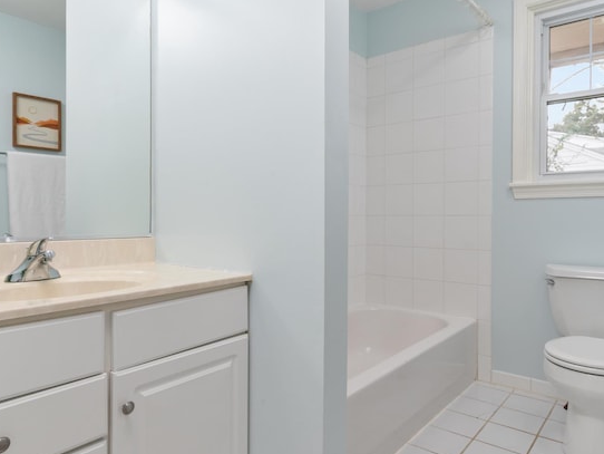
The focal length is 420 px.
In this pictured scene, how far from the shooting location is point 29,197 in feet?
4.62

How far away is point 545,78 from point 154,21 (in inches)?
78.9

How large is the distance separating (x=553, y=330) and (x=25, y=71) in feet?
8.50

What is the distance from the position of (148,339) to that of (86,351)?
16 centimetres

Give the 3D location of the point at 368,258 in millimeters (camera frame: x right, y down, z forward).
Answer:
(450, 212, 2861)

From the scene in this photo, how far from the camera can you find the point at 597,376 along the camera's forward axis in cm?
151

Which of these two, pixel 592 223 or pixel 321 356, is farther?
pixel 592 223

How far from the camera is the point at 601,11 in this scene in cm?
215

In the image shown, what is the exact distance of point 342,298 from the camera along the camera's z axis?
4.12 feet

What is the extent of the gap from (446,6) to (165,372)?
254 centimetres

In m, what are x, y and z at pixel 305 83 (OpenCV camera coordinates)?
(0.01, -0.41, 1.21)

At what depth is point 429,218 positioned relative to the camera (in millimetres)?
2602

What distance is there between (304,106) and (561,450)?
5.57 feet

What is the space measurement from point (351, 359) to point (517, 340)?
36.8 inches

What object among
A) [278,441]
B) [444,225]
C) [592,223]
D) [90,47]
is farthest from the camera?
[444,225]

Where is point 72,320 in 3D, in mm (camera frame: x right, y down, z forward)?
(-524, 214, 967)

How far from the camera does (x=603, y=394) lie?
1504 millimetres

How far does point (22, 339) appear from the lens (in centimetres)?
88

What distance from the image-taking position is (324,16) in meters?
1.16

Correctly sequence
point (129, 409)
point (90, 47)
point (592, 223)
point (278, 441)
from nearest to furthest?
point (129, 409), point (278, 441), point (90, 47), point (592, 223)

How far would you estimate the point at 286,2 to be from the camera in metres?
1.24

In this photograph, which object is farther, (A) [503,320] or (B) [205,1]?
(A) [503,320]
